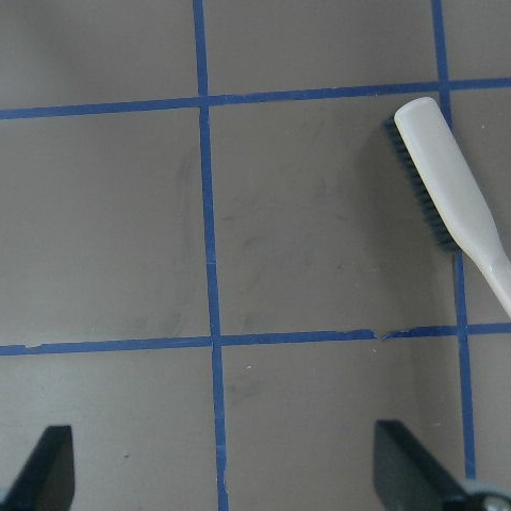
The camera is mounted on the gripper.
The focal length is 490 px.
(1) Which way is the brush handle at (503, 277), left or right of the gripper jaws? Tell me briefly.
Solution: Right, no doubt.
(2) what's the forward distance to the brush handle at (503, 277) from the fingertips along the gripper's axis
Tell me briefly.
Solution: Close to 260 mm.
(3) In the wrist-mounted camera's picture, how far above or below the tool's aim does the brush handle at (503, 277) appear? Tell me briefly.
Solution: The brush handle at (503, 277) is 16 mm up.
